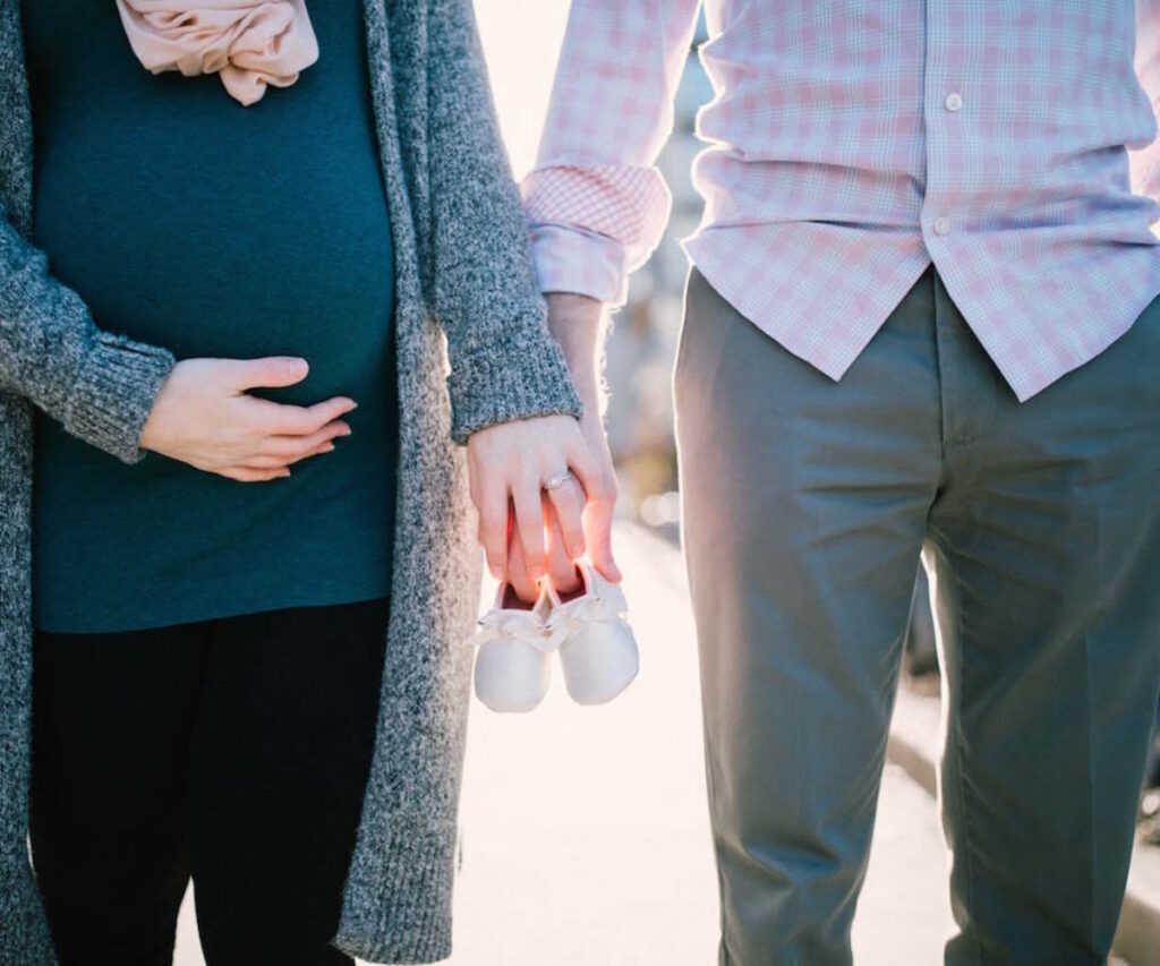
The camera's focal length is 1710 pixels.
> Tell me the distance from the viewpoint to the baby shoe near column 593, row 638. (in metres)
1.239
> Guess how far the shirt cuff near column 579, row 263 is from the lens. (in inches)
53.2
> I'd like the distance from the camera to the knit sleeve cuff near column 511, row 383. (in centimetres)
126.3
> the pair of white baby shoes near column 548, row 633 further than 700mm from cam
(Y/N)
Y
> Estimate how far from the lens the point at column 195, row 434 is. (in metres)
1.212
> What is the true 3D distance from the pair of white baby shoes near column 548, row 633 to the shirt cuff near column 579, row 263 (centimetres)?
30.4
